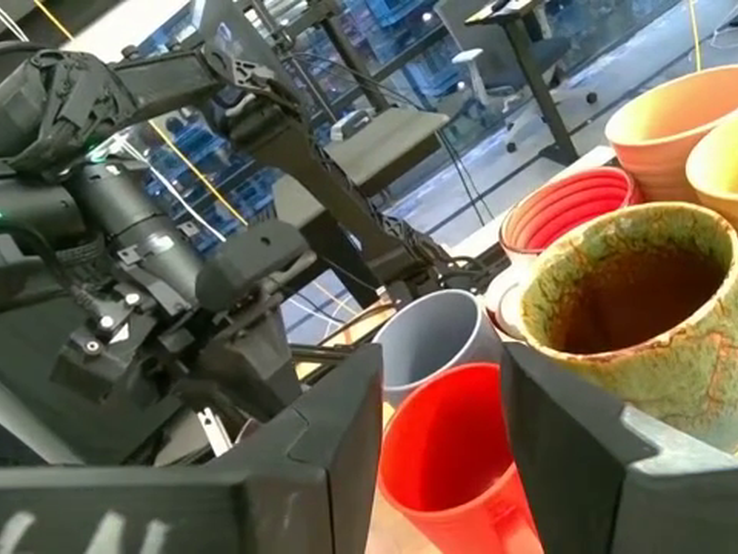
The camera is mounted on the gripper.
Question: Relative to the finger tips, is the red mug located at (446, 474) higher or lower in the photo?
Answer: In the photo, the red mug located at (446, 474) appears lower than the finger tips.

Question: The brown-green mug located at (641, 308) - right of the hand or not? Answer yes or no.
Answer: Yes

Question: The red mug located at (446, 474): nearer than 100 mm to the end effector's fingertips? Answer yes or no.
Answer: No

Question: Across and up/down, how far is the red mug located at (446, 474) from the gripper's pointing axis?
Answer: Aligning the claw with the red mug located at (446, 474) in gripper coordinates takes 0.015 m right and 0.151 m down.

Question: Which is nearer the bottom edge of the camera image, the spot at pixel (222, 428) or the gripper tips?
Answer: The spot at pixel (222, 428) is nearer the bottom of the camera image than the gripper tips.

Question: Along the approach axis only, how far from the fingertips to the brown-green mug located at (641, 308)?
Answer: Ignoring sideways offset, the brown-green mug located at (641, 308) is ahead of the fingertips along the gripper's axis by 0.155 m.

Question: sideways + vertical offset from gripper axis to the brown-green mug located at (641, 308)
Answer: The alignment correction needed for the brown-green mug located at (641, 308) in the gripper frame is 0.122 m right and 0.056 m down.

